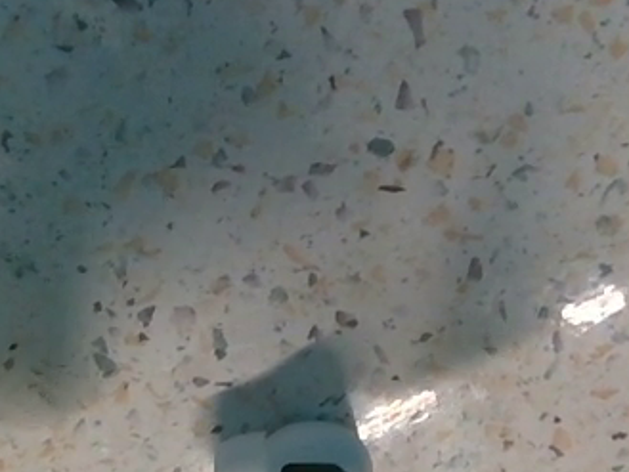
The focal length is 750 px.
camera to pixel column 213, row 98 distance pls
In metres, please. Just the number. 0.093
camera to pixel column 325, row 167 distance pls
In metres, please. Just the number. 0.098
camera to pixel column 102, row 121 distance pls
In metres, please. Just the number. 0.092
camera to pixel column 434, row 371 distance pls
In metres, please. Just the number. 0.109
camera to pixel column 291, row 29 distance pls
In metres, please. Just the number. 0.092
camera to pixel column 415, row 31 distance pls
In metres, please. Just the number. 0.094
